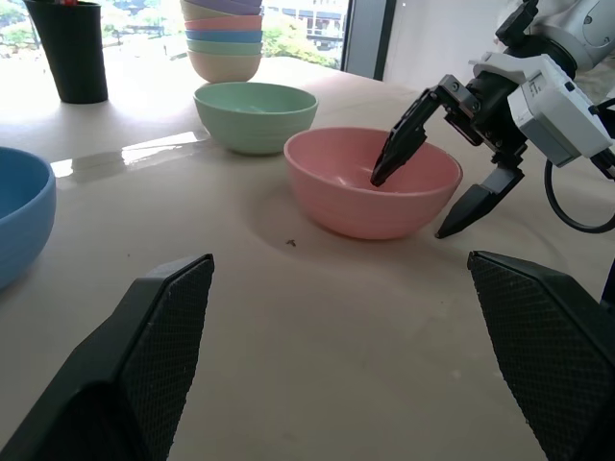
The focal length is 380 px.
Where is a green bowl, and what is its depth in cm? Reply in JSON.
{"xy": [197, 45], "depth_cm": 60.1}
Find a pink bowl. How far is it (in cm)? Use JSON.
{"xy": [330, 160], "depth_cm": 33.2}
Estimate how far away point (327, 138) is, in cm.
32.5
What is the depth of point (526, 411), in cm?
7.7
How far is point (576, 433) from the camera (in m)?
0.063
